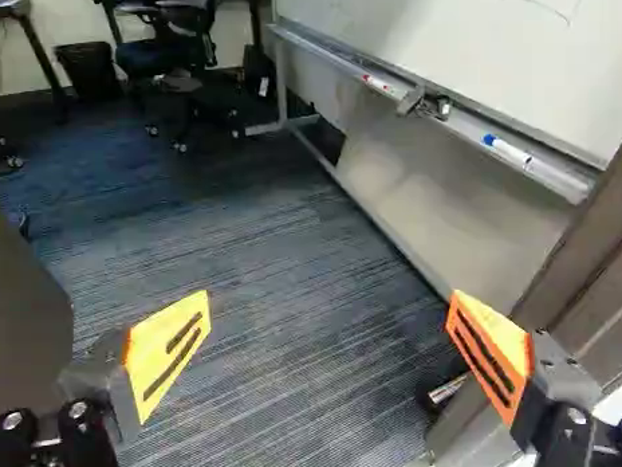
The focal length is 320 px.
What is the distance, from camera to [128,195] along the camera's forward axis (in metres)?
1.690

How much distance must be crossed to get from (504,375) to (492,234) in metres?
0.987

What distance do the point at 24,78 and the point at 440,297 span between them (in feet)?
11.066

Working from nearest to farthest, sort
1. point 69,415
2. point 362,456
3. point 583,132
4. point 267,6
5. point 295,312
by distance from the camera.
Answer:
point 69,415, point 583,132, point 362,456, point 295,312, point 267,6

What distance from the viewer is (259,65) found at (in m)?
2.619

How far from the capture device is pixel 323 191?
5.626 feet

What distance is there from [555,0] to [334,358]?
1.030 m

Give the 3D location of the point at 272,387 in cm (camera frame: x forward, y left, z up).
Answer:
(97.3, 11.4, -46.1)

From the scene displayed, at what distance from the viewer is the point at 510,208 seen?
2.989 ft

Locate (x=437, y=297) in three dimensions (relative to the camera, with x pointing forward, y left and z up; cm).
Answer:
(120.9, -48.6, -24.4)

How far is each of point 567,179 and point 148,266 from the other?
1395 mm

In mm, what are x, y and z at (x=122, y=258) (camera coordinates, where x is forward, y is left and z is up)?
(1364, 786, -103)

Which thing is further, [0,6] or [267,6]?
[267,6]

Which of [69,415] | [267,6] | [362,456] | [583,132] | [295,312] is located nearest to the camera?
[69,415]

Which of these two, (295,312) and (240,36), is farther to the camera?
(240,36)

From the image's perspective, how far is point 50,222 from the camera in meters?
1.531

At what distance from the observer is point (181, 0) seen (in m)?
1.766

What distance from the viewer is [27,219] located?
4.772 feet

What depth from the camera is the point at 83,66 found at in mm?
2432

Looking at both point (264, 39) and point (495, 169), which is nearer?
point (495, 169)

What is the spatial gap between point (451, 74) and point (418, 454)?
1.001 m

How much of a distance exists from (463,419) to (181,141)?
2.039m

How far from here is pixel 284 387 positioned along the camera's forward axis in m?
0.972
